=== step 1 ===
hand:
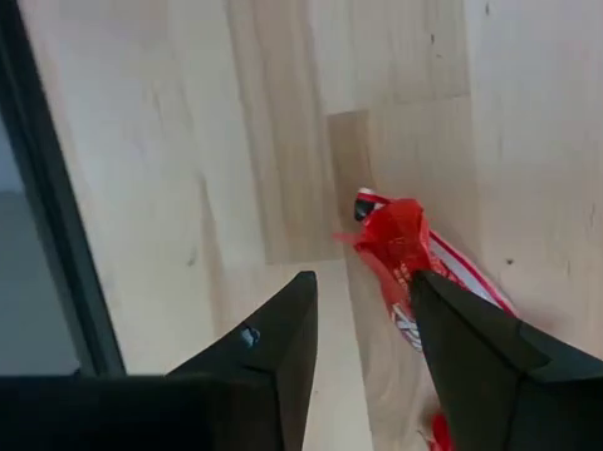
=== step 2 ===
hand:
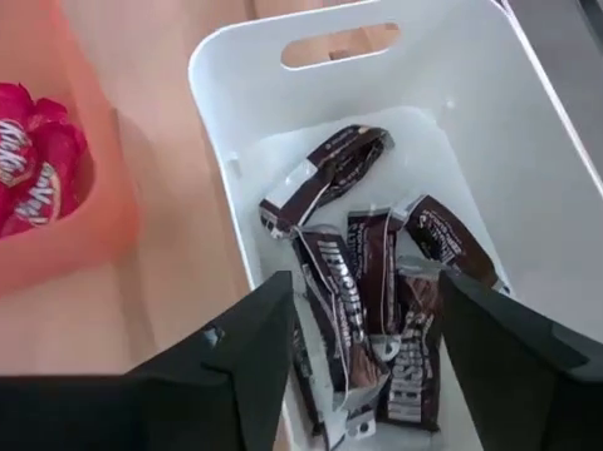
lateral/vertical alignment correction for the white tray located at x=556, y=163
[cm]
right 8.0 centimeters, up 1.9 centimeters

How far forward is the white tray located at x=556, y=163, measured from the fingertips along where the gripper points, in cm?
7.2 centimeters

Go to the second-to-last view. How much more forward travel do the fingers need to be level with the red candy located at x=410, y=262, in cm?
1.5 centimeters

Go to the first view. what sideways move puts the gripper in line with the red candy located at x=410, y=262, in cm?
right 1.1 centimeters

